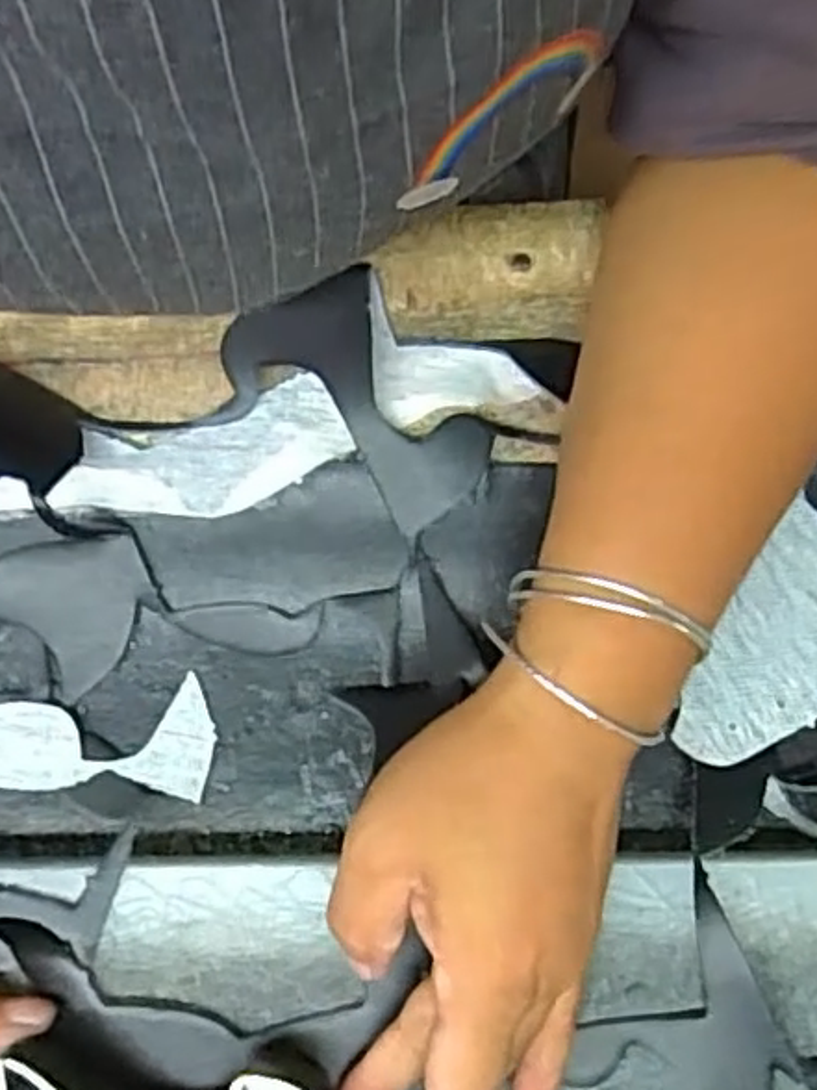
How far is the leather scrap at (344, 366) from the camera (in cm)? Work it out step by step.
Opposite edges: (243, 314), (418, 537)
Actual size ≈ 10.5 cm
Apparent size = sqrt((418 - 243)^2 + (537 - 314)^2) = 283 px
Focal length ≈ 1040 px
Depth = focal length * actual size / apparent size = 1040 * 10.5 / 283 = 38.6 cm
